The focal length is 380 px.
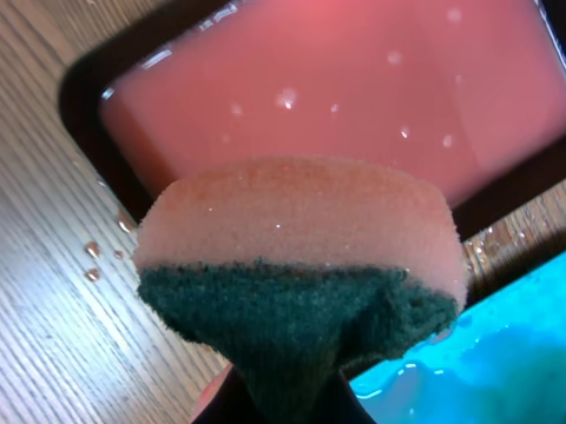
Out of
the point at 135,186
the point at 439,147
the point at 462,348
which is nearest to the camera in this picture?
the point at 135,186

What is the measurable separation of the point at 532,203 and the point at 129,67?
0.875ft

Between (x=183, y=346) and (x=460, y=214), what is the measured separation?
196mm

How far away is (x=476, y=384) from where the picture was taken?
27.1 centimetres

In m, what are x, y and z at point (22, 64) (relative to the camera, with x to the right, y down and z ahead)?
(-0.148, -0.084, 0.217)

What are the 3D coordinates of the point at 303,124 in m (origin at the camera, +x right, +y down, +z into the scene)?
(0.012, -0.052, 0.229)

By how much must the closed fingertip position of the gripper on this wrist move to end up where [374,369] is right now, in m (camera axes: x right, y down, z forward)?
(0.064, 0.074, 0.167)

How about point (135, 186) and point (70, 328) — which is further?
point (70, 328)

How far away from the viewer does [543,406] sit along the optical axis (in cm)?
27.8

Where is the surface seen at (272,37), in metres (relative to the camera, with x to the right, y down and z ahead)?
(-0.006, -0.100, 0.219)

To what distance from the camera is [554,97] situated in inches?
9.28

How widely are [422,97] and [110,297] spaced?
23.1 cm

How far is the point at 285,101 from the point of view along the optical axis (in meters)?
0.226

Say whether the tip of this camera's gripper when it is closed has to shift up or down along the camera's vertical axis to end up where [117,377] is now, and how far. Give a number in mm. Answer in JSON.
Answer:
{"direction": "down", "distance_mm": 76}

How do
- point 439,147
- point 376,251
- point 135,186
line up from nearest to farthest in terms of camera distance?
point 376,251 → point 135,186 → point 439,147

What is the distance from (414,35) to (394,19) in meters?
0.015

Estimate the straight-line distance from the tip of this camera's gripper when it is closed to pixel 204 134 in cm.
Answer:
15.9

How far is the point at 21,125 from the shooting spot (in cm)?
22.2

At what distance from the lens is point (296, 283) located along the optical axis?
0.194 ft

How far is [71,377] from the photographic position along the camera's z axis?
0.250m

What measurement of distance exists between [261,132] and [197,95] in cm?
4.2

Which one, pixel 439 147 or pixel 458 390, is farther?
pixel 458 390

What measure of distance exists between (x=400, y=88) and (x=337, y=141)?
0.049 metres

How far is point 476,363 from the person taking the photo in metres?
0.268

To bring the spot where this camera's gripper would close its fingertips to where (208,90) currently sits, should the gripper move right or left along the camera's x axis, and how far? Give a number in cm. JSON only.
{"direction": "left", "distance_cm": 4.2}

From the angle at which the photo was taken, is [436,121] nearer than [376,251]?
No

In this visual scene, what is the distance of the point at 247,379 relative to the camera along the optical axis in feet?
0.209
